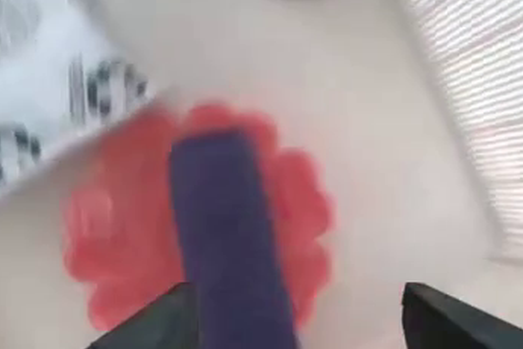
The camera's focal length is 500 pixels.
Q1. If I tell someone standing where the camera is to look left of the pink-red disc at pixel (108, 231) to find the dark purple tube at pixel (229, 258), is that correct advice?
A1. No

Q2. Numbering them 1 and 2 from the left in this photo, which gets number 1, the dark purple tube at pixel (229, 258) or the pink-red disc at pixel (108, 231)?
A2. The pink-red disc

